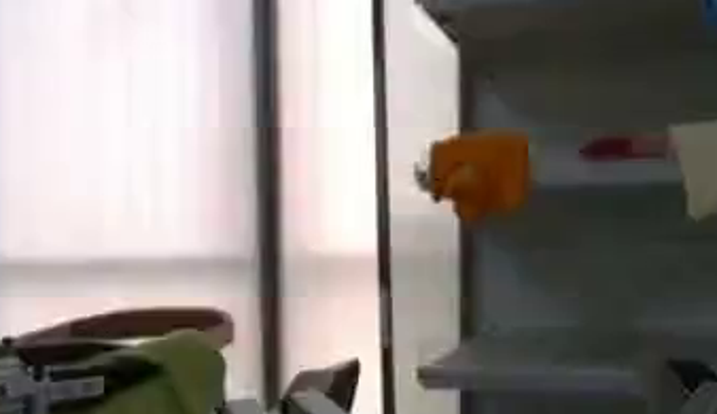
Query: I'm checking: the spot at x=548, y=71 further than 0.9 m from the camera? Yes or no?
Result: Yes.
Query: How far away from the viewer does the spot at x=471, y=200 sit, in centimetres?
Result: The depth is 124 cm.
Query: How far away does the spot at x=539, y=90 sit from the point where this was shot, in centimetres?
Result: It's about 160 cm away.
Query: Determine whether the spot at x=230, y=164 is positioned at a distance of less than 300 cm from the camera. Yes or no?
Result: Yes.
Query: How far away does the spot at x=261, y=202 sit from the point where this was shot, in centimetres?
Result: It's roughly 216 cm from the lens.
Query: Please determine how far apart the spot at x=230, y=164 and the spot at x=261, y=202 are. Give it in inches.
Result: Around 7 in.
